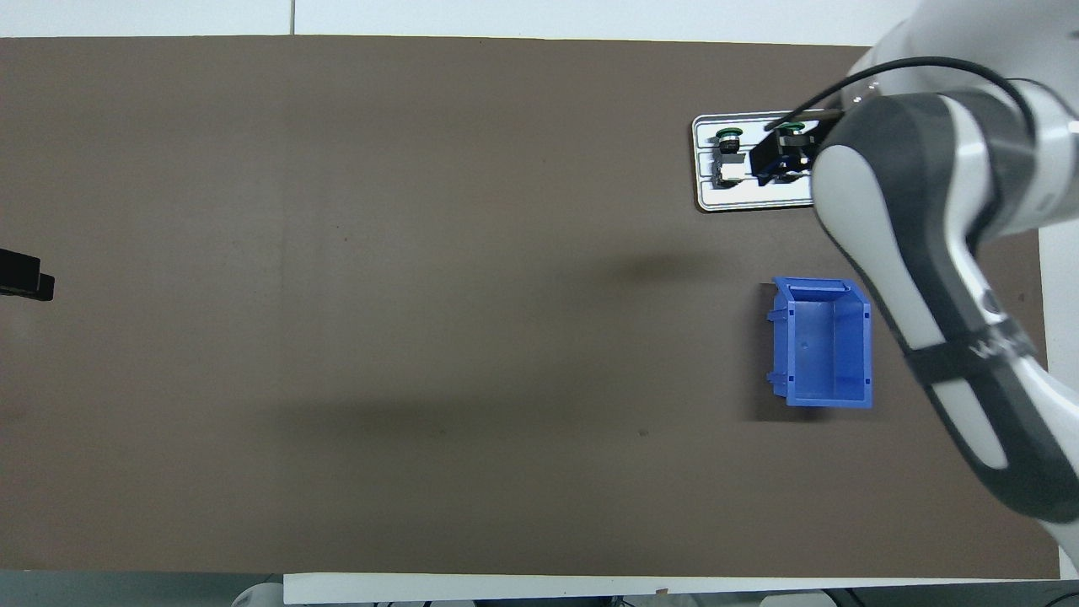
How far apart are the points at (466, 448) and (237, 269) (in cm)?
42.7
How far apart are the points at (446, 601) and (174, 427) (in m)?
0.466
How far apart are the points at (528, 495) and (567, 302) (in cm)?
28.4
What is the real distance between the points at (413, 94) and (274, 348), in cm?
43.2
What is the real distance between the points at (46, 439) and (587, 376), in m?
0.788
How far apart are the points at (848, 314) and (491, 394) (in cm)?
51.9
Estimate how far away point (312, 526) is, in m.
0.818
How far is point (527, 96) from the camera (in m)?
0.882
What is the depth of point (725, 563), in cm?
81.8
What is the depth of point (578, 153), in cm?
87.7
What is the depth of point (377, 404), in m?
0.840
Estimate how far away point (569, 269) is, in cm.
85.1
